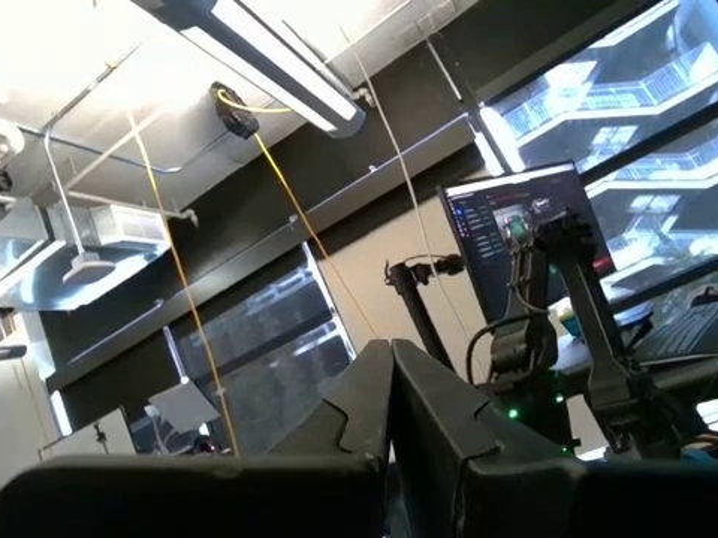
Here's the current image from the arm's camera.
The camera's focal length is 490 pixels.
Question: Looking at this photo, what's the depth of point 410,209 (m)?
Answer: 3.21m.

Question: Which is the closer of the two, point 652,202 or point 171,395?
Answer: Point 652,202.

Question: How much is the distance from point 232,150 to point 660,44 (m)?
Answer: 2.70m.

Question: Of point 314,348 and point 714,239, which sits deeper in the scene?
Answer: Point 314,348.

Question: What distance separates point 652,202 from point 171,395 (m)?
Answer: 3.44m.

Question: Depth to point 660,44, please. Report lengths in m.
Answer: 2.82m.

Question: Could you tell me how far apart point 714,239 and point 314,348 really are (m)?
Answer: 2.51m.

